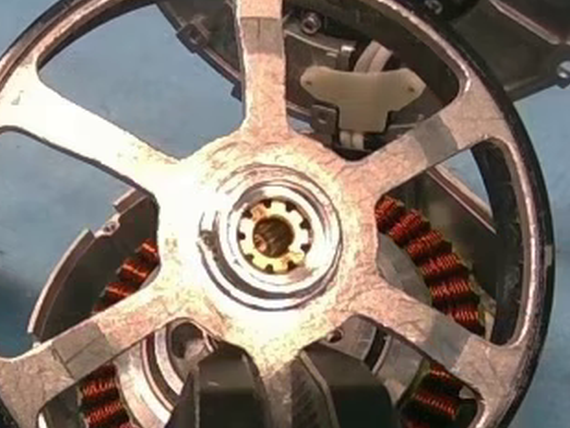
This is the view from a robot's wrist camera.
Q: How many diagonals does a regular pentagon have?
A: Five diagonals
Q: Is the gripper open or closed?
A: The gripper looks closed around one of the spokes.
Q: Depth to the surface at [288, 345], please. (Unit: cm) Roughly is fine. Just the number.
A: 10
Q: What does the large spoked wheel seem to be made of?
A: Metal
Q: Find the depth of the surface at [541, 344]. (Unit: cm) Roughly is fine. Just the number.
A: 10
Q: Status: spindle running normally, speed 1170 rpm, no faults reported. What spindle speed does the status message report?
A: The reported spindle speed is 1170 rpm.
Q: Judge whether the motor housing at [109, 412] lies more than 20 cm away from the camera.
A: No.
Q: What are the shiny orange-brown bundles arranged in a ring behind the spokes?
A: Motor coil windings
Q: The surface at [275, 115] and the surface at [543, 24]: which one is nearer to the camera?
A: surface at [275, 115]
